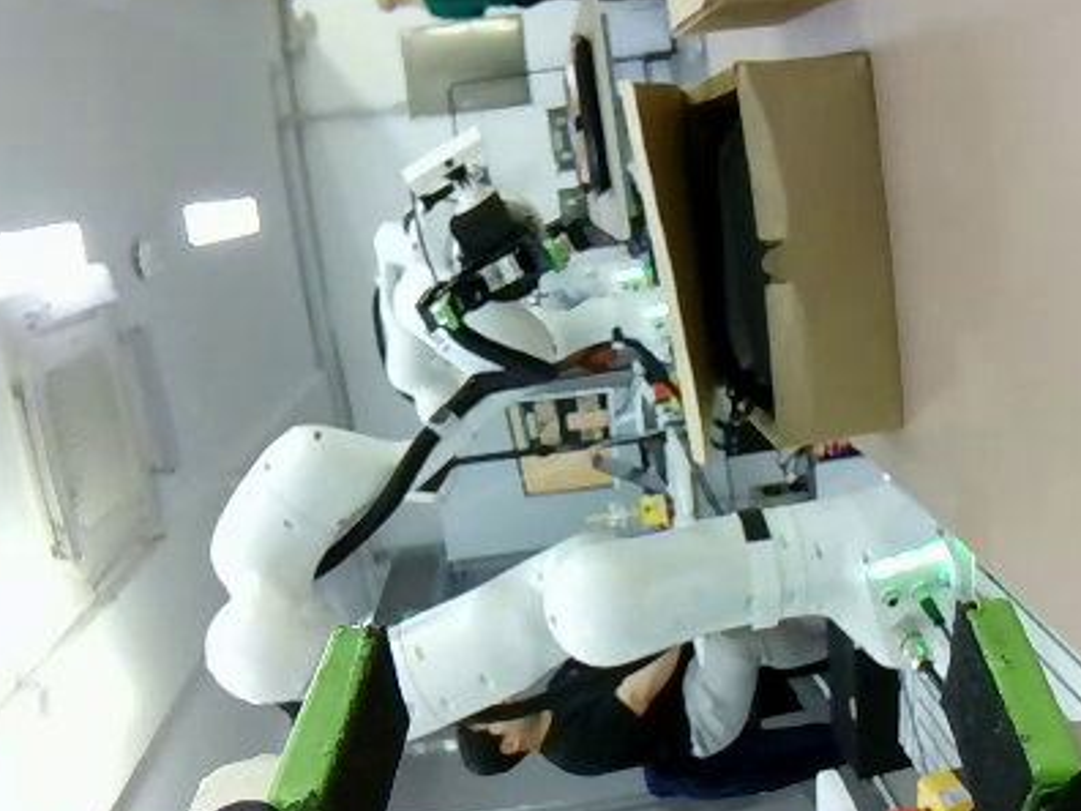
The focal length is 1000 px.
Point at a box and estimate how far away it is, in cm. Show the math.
Pixel: (809, 116)
Edges: (742, 63), (811, 442)
Size in the image = sqrt((811 - 742)^2 + (442 - 63)^2) = 385 px
Actual size ≈ 23.6 cm
Distance from the camera = focal length * actual size / size in the image = 1000 * 23.6 / 385 = 61.3 cm
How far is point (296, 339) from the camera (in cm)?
526.3
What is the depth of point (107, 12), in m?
3.248
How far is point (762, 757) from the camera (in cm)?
284.6
